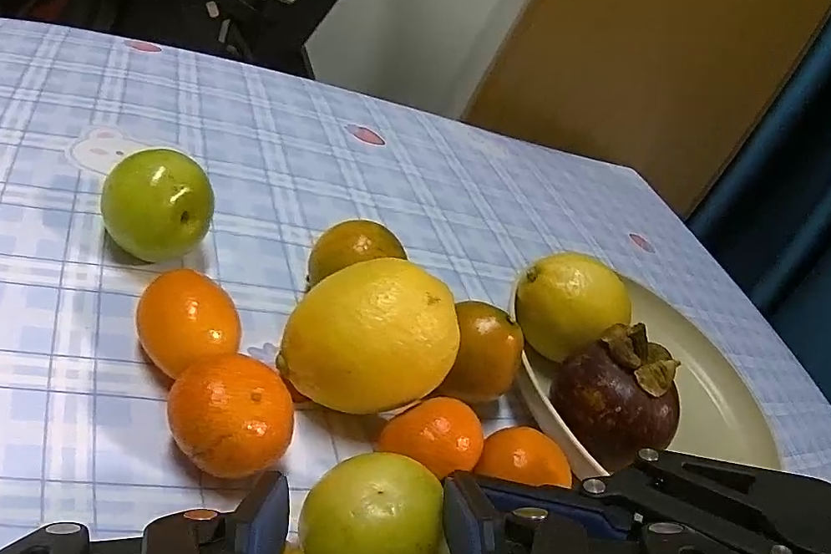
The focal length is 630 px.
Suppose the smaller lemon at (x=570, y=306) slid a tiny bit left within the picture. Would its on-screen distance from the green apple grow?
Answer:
no
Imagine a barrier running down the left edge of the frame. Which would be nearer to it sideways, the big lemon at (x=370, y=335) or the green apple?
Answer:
the green apple
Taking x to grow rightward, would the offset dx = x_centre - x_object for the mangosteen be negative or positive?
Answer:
negative
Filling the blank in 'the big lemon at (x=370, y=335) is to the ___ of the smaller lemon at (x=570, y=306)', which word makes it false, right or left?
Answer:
right
